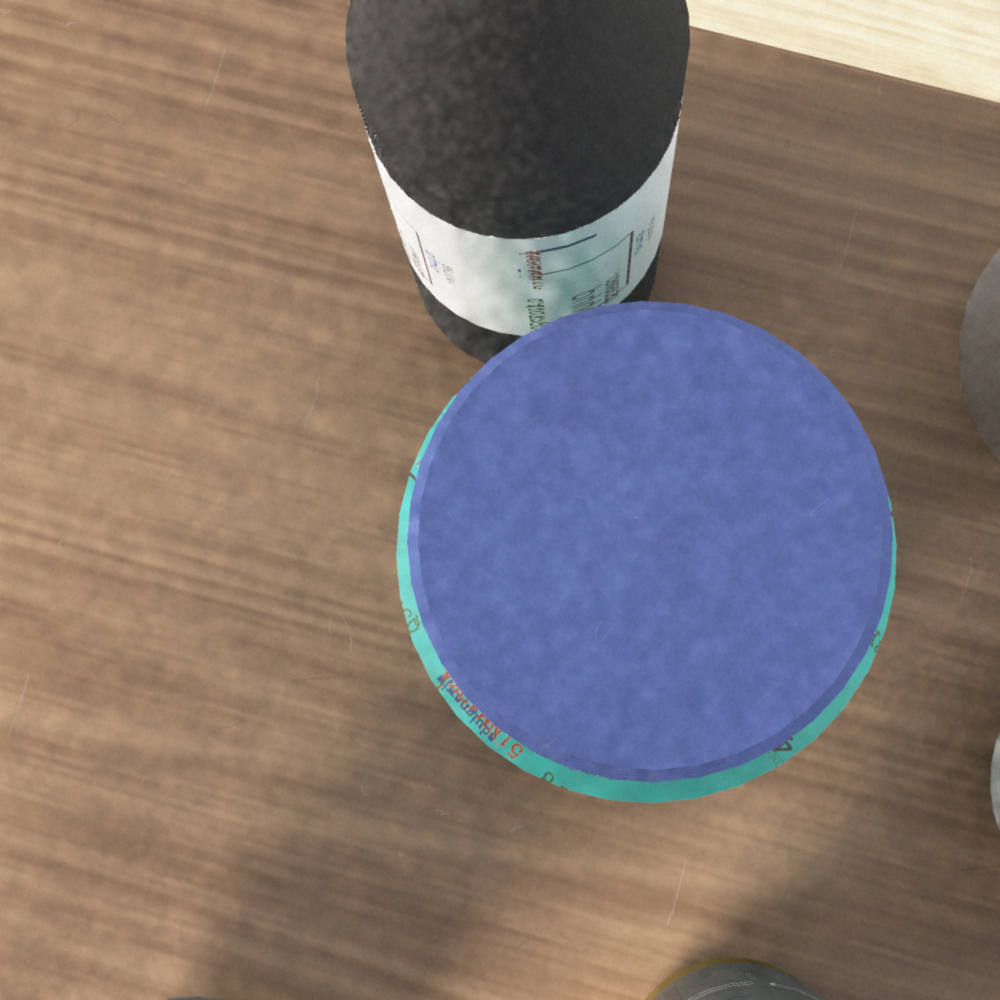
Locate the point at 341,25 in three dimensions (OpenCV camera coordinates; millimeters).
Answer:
(-40, -119, 476)

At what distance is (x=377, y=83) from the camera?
12.52 inches

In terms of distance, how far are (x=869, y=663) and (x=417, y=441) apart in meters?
0.162

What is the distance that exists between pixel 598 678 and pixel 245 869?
167 millimetres

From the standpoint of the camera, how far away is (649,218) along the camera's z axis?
14.87 inches

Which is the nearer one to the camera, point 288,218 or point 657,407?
point 657,407

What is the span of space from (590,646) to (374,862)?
0.508ft

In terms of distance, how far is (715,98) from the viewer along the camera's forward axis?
0.469m

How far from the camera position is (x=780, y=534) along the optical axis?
31.1 centimetres

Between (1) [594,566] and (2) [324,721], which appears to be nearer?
(1) [594,566]

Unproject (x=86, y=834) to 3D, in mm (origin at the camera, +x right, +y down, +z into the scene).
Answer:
(-98, 79, 449)

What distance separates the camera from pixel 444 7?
0.941 ft

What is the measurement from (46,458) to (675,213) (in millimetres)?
165

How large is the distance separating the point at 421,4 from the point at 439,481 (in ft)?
0.252

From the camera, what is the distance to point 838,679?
30.8cm

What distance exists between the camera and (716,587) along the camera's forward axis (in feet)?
1.019

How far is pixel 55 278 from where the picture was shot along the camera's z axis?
1.541 feet

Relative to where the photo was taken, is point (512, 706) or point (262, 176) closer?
point (512, 706)

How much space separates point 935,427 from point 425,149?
0.184m

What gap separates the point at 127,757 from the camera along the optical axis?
451 mm

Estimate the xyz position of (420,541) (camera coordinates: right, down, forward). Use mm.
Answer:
(-13, 7, 314)
